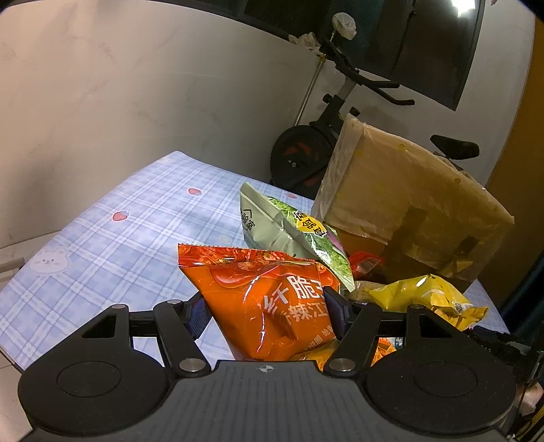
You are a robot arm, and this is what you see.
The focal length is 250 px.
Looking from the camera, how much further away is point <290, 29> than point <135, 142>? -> 28.1 centimetres
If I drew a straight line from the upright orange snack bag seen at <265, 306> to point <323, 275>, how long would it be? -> 4.3 centimetres
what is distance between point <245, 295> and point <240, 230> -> 30.1 centimetres
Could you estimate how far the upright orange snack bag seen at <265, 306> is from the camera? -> 11.4 centimetres
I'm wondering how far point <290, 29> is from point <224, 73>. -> 63.5 centimetres
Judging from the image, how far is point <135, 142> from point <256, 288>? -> 106.1 centimetres
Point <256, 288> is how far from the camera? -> 12.1 centimetres
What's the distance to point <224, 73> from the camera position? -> 102.4 centimetres
